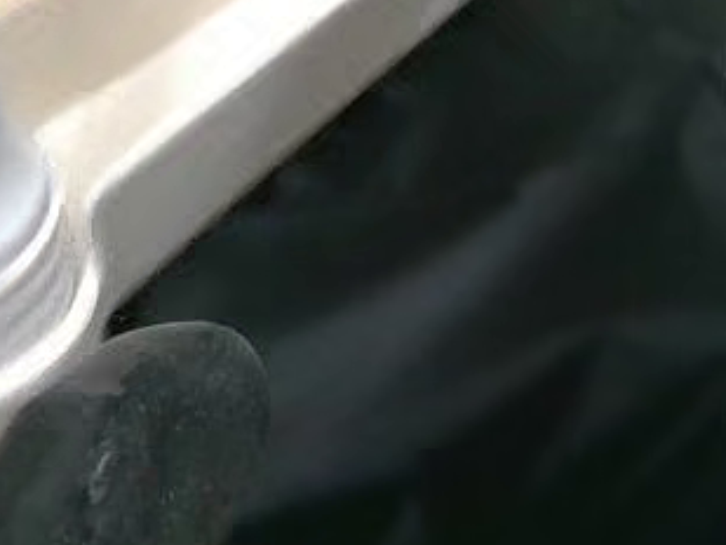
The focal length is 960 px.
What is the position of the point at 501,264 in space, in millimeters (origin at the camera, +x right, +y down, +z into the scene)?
(30, -2, 204)

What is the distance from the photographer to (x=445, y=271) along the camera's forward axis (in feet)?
0.658

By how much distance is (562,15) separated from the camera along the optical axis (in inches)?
10.70

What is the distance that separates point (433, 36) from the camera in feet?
0.847

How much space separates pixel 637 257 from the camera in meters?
0.209

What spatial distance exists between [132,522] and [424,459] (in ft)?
0.365

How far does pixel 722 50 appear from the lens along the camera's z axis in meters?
0.269

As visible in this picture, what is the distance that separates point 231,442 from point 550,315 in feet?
0.384

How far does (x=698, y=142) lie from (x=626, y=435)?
92 mm

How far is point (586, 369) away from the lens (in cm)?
19.0

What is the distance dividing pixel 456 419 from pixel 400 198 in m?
0.057

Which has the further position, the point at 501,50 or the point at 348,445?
the point at 501,50

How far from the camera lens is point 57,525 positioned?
6.3cm

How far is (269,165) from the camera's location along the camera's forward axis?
0.718 feet

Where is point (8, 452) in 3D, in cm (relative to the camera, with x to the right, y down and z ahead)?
(-2.6, 1.3, 7.1)

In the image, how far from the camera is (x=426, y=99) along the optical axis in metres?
0.239

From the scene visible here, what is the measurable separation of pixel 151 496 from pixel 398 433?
10.7 cm

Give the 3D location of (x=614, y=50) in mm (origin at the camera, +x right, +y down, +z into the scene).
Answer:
(71, -62, 263)

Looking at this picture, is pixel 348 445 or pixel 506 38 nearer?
pixel 348 445

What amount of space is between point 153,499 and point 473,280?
134mm
